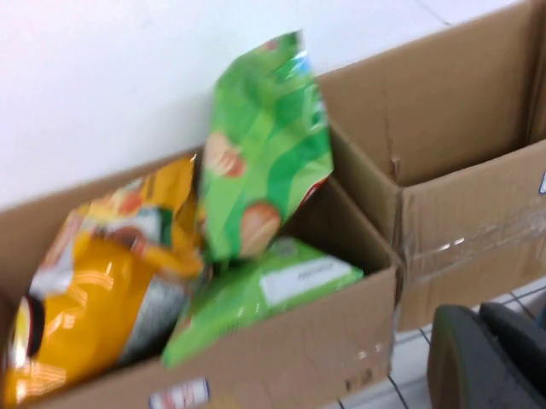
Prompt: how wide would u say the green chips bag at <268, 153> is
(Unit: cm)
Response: about 9.0 centimeters

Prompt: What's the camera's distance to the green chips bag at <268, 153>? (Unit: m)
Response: about 0.367 meters

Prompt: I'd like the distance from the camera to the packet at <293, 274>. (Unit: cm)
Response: about 34.5 centimeters

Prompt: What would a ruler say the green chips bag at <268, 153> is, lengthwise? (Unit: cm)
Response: about 15.3 centimeters

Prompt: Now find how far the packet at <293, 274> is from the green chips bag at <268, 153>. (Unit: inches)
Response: about 3.5 inches

